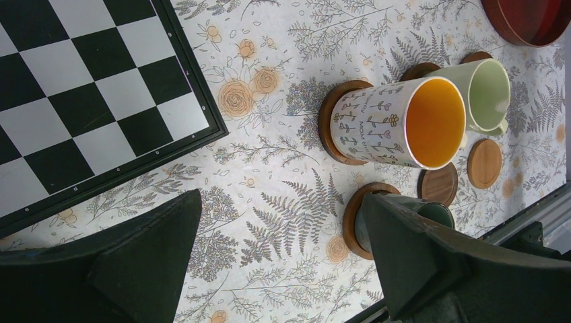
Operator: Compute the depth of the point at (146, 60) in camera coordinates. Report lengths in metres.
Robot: ~0.253 m
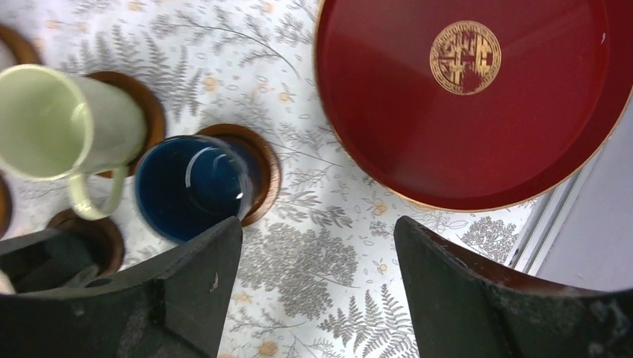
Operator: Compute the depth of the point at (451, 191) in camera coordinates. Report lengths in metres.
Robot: ~0.336 m
